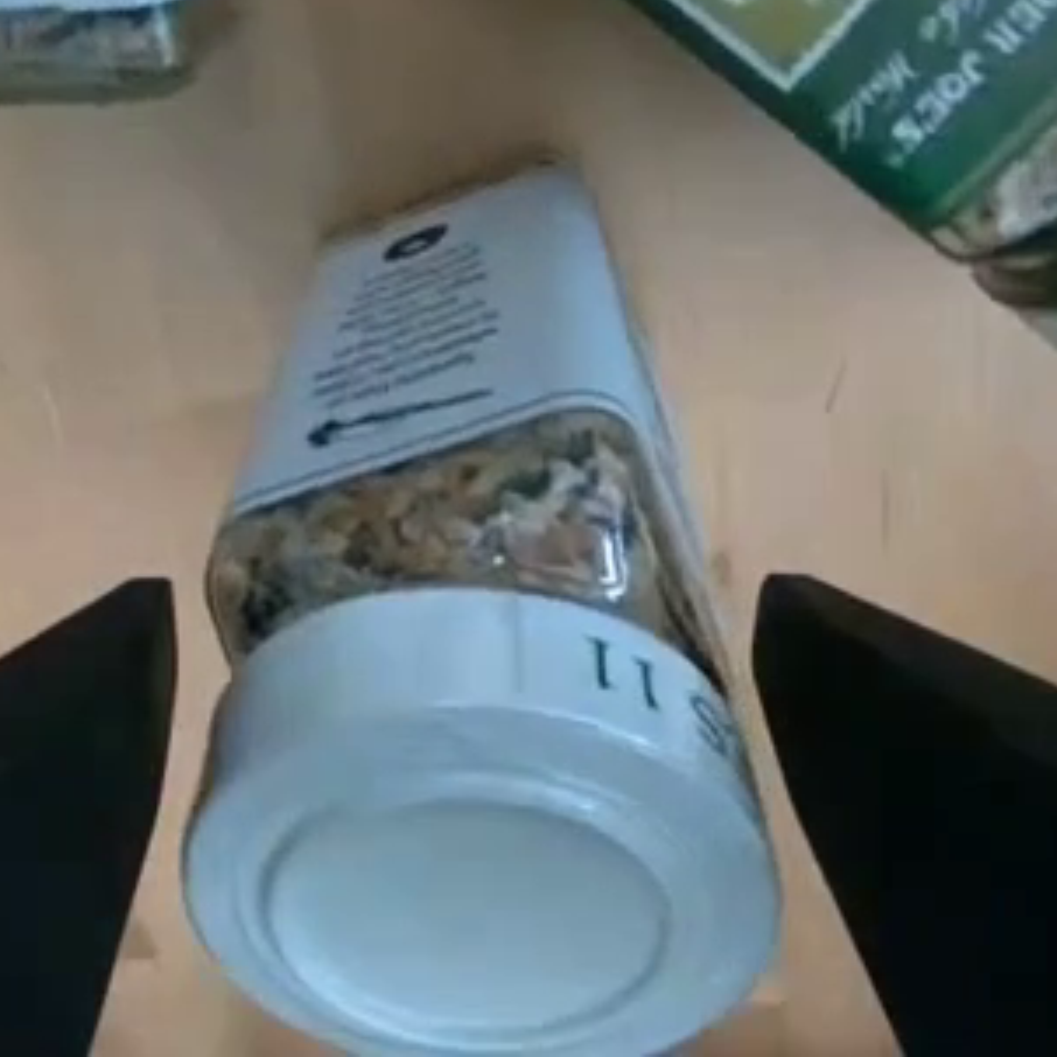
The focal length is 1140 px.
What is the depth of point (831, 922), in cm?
24.1
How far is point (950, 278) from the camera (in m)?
0.166
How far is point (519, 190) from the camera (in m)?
0.155
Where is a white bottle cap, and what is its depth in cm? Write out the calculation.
Pixel: (488, 883)
Endpoints: (198, 817), (761, 825)
Size in the image = sqrt((761 - 198)^2 + (825 - 817)^2) = 563 px
Actual size: about 3.9 cm
Depth = focal length * actual size / size in the image = 1140 * 3.9 / 563 = 7.9 cm
